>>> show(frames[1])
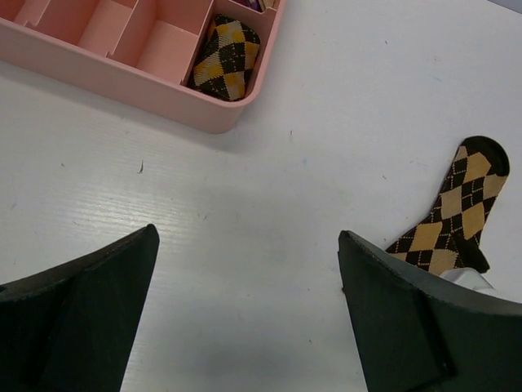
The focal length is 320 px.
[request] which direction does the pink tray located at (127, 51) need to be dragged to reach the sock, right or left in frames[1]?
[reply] Right
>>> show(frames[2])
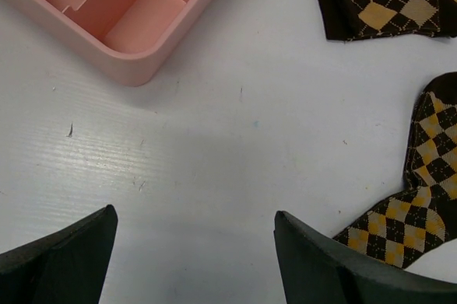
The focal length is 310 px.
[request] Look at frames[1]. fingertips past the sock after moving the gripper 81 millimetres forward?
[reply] No
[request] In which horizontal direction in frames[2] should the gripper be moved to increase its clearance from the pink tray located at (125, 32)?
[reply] Right
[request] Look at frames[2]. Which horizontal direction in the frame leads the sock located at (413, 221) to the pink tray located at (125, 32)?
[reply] Left
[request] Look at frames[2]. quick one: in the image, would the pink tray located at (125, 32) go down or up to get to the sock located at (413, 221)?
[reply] Down
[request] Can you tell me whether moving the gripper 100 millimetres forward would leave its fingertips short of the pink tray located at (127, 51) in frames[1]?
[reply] Yes
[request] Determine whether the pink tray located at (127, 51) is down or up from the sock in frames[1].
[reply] Up
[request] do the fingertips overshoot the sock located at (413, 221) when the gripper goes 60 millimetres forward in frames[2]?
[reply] No
